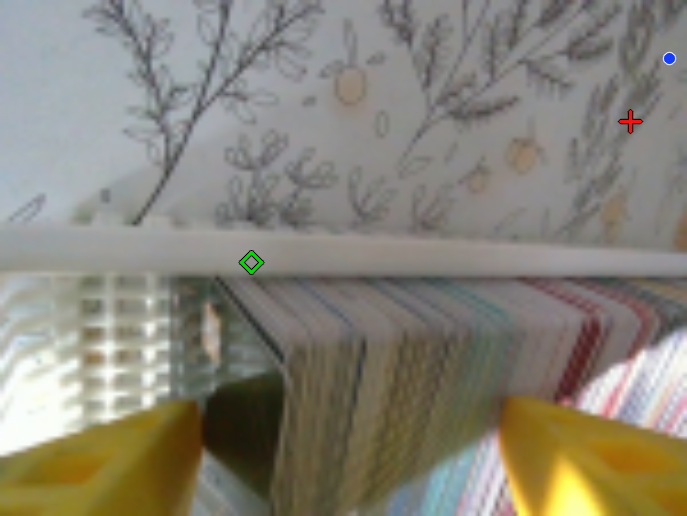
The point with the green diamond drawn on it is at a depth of 71 mm.
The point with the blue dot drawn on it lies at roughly 151 mm from the camera.
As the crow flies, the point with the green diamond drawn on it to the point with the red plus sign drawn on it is 158 mm.
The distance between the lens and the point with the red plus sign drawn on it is 155 mm.
